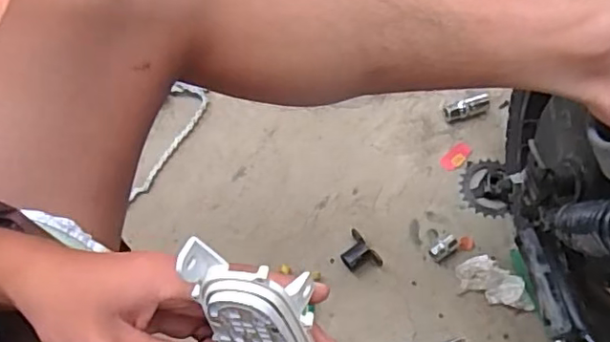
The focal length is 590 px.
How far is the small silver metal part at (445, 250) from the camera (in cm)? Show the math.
Opposite edges: (430, 257), (457, 239)
True span ≈ 4.4 cm
Span in the image = sqrt((457 - 430)^2 + (257 - 239)^2) = 32 px
Depth = focal length * true span / span in the image = 590 * 4.4 / 32 = 81.1 cm
